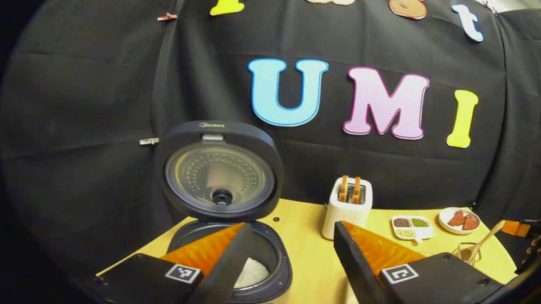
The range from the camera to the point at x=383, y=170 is 69.6 cm.
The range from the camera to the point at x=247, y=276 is 35.6 cm.
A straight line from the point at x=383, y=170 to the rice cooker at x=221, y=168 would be 64.0 cm long.
